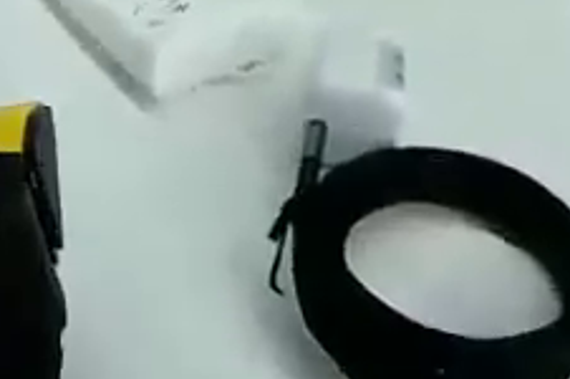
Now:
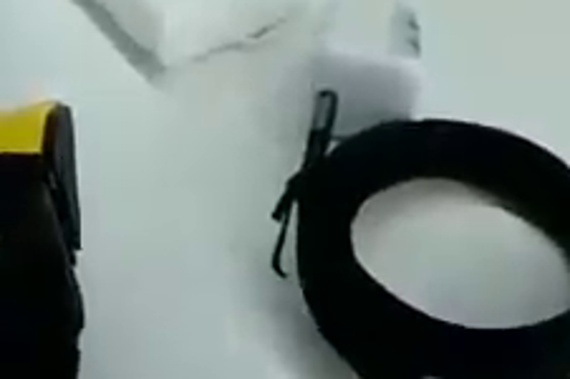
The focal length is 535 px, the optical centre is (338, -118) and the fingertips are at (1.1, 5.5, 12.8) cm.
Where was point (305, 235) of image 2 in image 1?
[300, 254]
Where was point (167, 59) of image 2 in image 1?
[159, 90]
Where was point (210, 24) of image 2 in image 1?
[201, 56]
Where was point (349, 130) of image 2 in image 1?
[339, 157]
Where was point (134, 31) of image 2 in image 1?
[126, 62]
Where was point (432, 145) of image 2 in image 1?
[421, 171]
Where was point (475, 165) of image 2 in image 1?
[462, 191]
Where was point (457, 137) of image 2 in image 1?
[445, 164]
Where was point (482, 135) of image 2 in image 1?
[469, 162]
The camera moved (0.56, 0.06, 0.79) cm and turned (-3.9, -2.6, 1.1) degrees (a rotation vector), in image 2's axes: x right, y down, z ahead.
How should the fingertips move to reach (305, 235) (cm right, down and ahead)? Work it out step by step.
In image 1: (300, 254)
Lens distortion: too large to triangulate
Depth by eye ≈ 10.6 cm
Right of the camera ≈ -0.8 cm
Down from the camera ≈ 8.3 cm
From the fingertips = (right, down, depth) - fingertips = (-0.8, 8.3, 10.6) - (1.1, 5.5, 12.8) = (-1.9, 2.8, -2.2) cm
Between the fingers? no
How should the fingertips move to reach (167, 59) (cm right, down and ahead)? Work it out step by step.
In image 1: (159, 90)
Lens distortion: too large to triangulate
Depth by eye ≈ 19.1 cm
Right of the camera ≈ -6.6 cm
Down from the camera ≈ 6.8 cm
From the fingertips = (right, down, depth) - fingertips = (-6.6, 6.8, 19.1) - (1.1, 5.5, 12.8) = (-7.7, 1.3, 6.3) cm
Between the fingers? no
